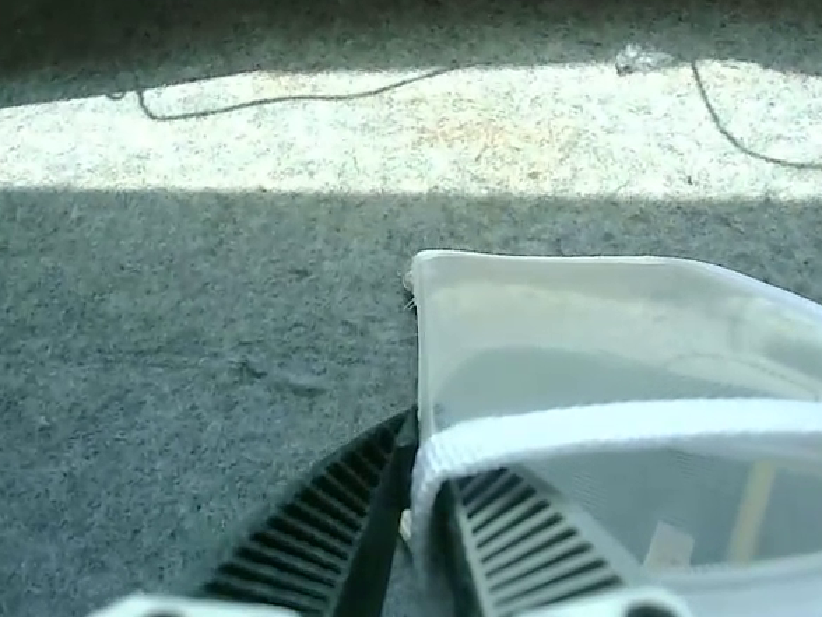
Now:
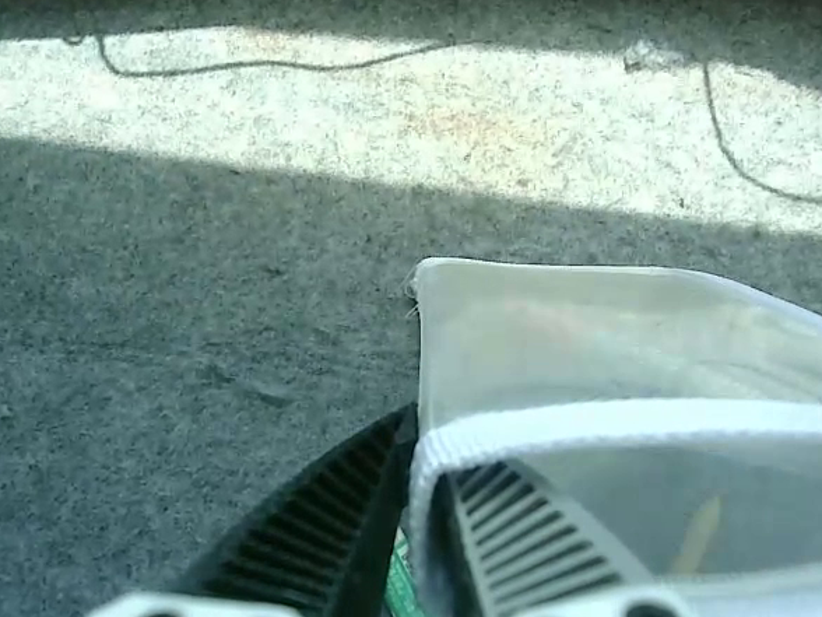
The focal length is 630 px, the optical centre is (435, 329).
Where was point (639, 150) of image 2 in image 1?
[641, 138]
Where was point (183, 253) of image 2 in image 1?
[216, 264]
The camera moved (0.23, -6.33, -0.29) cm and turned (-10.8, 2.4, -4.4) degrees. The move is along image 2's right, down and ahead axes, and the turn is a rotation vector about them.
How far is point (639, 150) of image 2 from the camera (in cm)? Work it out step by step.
Match in image 1: (641, 138)
Lens distortion: small
Without the rotation = (641, 138) rotated by (10.8, -2.4, 4.4) degrees = (646, 20)
Parallax in y = 20 − 150 = -130 px
Pixels from centre = 20 − 329 = -309 px
Depth = (focal length × move down − pixels from centre × move ahead) / parallax = (630 × (-6.33) − (-309) × (-0.29)) / (-130) = (-3987.9 − 89.61) / (-130) = -4077.51 / (-130) = 31.4 cm
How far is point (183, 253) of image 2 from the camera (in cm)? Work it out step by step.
Match in image 1: (216, 264)
Lens distortion: small
Without the rotation = (216, 264) rotated by (10.8, -2.4, 4.4) degrees = (187, 119)
Parallax in y = 119 − 253 = -134 px
Pixels from centre = 119 − 329 = -210 px
Depth = (focal length × move down − pixels from centre × move ahead) / parallax = (630 × (-6.33) − (-210) × (-0.29)) / (-134) = (-3987.9 − 60.9) / (-134) = -4048.8 / (-134) = 30.2 cm
